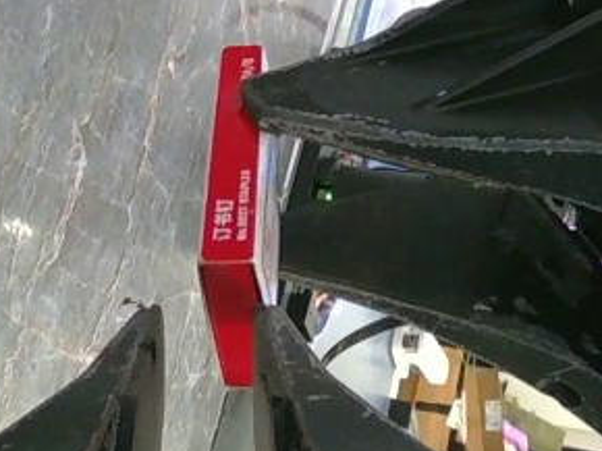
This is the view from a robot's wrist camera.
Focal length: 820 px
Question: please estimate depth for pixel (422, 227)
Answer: 20.2cm

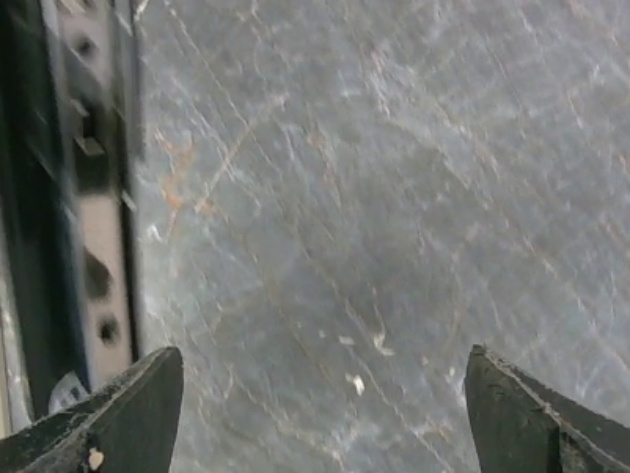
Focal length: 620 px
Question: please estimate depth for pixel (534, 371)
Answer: 32.5cm

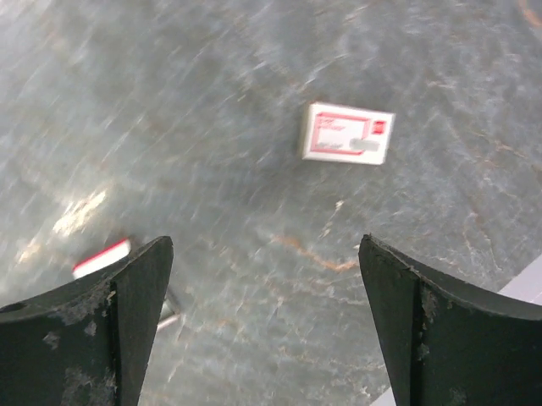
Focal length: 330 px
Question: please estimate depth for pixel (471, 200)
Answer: 31.7cm

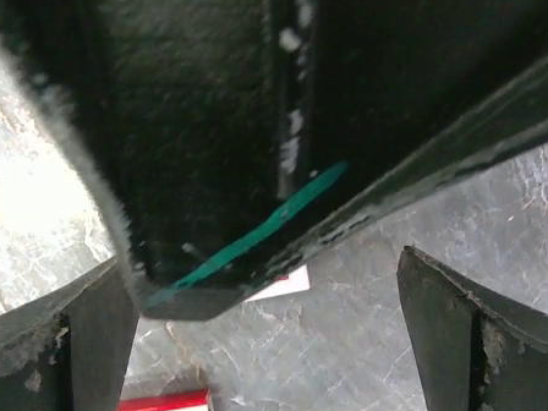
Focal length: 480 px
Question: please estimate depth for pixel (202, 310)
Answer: 7.6cm

